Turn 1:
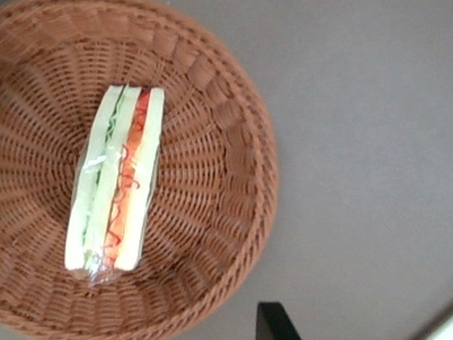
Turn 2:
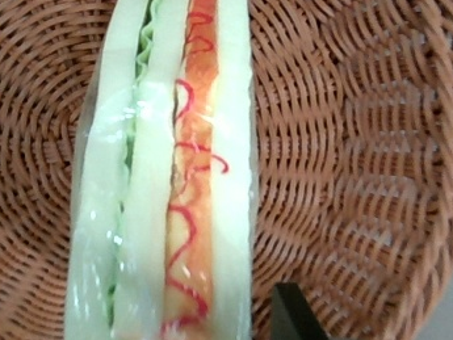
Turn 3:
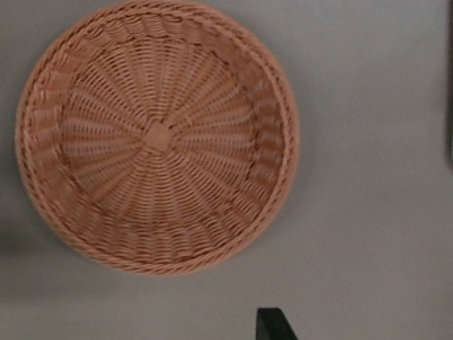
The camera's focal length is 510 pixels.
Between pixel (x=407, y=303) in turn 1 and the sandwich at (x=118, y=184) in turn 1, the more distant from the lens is pixel (x=407, y=303) in turn 1.
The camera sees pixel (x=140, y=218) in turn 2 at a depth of 0.145 metres.
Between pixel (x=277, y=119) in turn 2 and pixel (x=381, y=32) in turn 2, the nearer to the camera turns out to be pixel (x=381, y=32) in turn 2.
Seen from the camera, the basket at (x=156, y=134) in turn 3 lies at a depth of 0.572 metres.
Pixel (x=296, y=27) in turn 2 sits 0.231 metres from the camera.
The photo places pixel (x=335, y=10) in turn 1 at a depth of 0.428 metres.
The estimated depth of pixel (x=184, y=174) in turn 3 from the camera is 0.588 metres.
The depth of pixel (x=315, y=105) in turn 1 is 0.446 metres.
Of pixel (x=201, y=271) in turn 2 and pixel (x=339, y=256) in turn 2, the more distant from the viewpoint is pixel (x=339, y=256) in turn 2.
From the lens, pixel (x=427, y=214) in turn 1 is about 0.477 metres away.
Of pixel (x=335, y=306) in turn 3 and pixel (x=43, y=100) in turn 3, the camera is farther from pixel (x=335, y=306) in turn 3.
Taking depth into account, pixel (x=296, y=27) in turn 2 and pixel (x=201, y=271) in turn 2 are 0.132 metres apart.
